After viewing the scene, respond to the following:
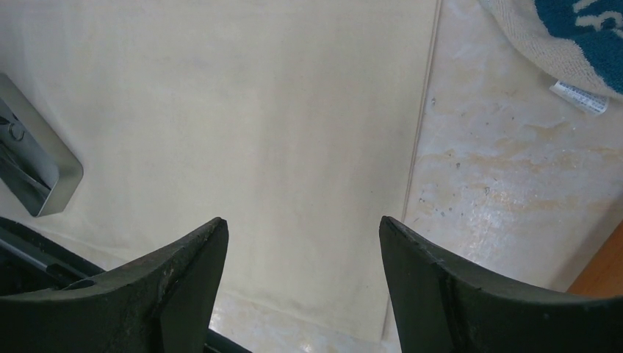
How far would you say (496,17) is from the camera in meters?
0.23

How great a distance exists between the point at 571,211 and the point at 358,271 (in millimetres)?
176

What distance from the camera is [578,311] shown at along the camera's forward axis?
44 mm

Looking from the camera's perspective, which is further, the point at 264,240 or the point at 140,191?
the point at 140,191

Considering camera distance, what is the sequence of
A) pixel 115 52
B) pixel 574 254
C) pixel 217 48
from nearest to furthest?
pixel 574 254
pixel 217 48
pixel 115 52

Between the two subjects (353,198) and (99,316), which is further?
(353,198)

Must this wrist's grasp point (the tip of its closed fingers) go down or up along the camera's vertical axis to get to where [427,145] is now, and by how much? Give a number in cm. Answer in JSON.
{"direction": "up", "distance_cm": 4.9}

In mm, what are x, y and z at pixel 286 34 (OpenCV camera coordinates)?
(-24, -134, 294)

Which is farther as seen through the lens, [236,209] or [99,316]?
[236,209]

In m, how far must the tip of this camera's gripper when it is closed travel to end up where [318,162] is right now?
0.15

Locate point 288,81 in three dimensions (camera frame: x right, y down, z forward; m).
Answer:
(-0.022, -0.091, 0.298)

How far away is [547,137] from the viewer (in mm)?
239

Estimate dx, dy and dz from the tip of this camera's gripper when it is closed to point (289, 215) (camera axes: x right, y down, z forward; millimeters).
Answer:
(-18, 16, 164)

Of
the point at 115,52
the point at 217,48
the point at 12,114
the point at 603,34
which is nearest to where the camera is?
the point at 603,34

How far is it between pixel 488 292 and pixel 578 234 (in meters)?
0.24

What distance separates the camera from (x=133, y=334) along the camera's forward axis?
6.9 cm

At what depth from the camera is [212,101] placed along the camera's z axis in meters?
0.33

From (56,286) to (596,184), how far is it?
621mm

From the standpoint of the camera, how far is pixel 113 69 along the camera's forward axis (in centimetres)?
36.4

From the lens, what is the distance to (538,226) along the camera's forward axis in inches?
9.75

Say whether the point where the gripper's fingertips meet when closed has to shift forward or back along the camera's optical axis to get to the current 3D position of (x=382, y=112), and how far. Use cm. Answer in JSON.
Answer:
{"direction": "forward", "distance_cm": 12.6}

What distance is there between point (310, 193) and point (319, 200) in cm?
1.1

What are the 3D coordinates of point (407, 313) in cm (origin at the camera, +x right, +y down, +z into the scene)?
(3.3, 4.7, 10.9)

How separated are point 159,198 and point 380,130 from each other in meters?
0.26

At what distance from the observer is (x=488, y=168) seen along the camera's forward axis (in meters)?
0.26

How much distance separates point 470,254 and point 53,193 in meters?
0.47

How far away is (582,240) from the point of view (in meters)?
0.24
